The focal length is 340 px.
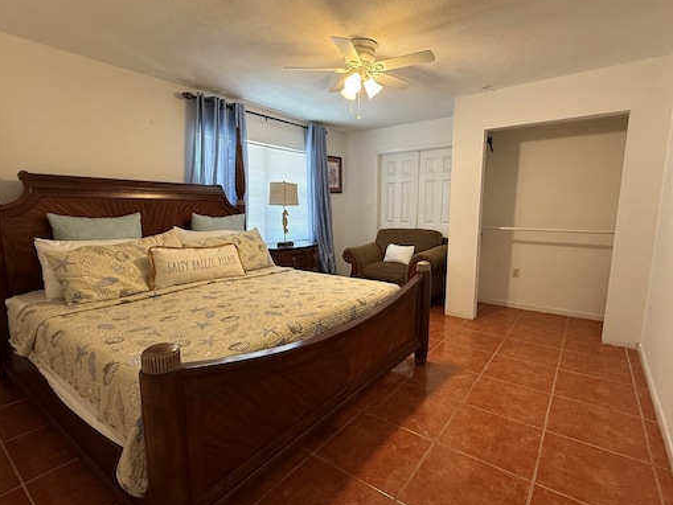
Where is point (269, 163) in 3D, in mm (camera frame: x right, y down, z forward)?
(-806, -1074, 4115)

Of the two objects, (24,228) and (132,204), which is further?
(132,204)

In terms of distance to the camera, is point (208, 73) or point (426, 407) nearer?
point (426, 407)

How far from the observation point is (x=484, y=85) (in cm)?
301

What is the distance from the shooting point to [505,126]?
311 cm

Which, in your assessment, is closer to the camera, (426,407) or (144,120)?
(426,407)

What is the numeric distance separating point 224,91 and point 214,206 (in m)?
1.12

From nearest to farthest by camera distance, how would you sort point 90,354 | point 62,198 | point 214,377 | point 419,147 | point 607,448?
point 214,377
point 90,354
point 607,448
point 62,198
point 419,147

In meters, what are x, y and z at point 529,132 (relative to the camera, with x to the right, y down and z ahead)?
(2.11, -1.30, 3.65)

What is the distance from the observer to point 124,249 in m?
2.22

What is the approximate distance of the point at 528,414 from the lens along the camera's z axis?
1.90 m

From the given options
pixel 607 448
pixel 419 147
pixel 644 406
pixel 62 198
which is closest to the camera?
pixel 607 448

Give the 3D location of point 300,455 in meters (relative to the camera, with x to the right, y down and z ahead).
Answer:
(-0.17, 0.98, 1.63)

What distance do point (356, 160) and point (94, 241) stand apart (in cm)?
364

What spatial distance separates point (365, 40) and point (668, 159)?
2.38 meters

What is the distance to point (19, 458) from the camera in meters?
1.62

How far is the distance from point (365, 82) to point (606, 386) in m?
2.60

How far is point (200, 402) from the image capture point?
42.0 inches

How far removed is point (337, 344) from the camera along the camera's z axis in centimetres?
161

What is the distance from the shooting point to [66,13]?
2015 mm

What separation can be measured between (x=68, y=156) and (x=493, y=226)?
408 cm

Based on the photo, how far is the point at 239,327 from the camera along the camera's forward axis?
157 cm

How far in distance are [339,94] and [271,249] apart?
174cm
